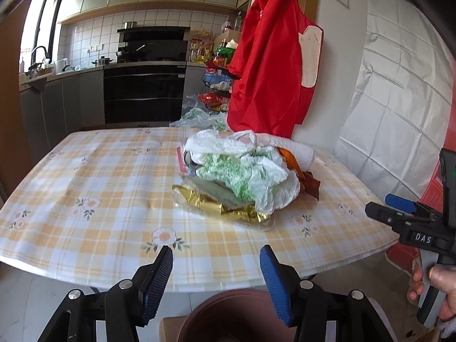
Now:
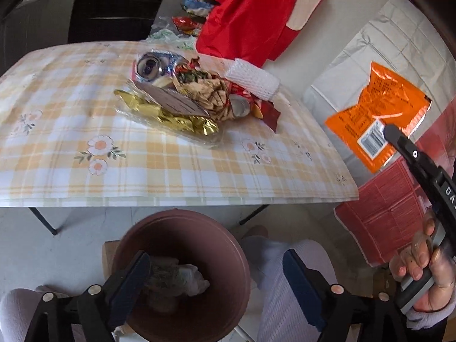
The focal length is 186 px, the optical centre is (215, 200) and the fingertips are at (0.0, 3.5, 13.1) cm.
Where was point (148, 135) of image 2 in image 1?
[207, 225]
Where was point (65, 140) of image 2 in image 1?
[129, 230]
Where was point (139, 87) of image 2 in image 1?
[195, 182]
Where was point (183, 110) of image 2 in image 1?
[239, 202]
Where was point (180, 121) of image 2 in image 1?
[237, 213]
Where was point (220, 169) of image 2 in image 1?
[276, 249]
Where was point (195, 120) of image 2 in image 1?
[249, 209]
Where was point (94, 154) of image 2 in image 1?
[159, 245]
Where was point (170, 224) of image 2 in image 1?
[230, 302]
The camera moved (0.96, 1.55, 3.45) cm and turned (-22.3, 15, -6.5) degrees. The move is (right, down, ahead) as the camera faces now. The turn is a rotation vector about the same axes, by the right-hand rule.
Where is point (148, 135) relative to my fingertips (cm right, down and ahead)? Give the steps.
In image 1: (207, 225)
Lens distortion: too large to triangulate
Depth by eye ≈ 25.8 cm
Right of the camera ≈ -10.1 cm
Down from the camera ≈ -9.8 cm
From the fingertips = (right, down, depth) - fingertips = (-10.1, -9.8, 25.8) - (0.0, 3.5, 13.1) = (-10.1, -13.3, 12.7) cm
Between the fingers? no
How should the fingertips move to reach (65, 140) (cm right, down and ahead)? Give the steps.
In image 1: (129, 230)
Lens distortion: too large to triangulate
Depth by eye ≈ 19.3 cm
Right of the camera ≈ -21.5 cm
Down from the camera ≈ -8.6 cm
From the fingertips = (right, down, depth) - fingertips = (-21.5, -8.6, 19.3) - (0.0, 3.5, 13.1) = (-21.5, -12.1, 6.2) cm
Between the fingers? no
